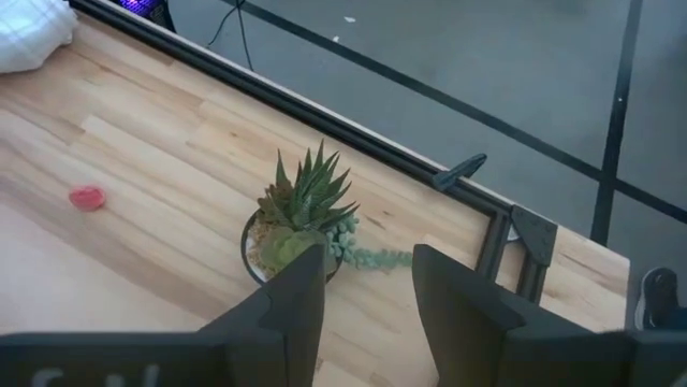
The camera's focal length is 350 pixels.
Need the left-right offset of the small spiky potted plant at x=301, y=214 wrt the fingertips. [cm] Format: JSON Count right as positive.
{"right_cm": -4.8}
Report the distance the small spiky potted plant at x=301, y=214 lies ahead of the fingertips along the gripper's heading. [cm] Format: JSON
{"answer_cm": 20.3}
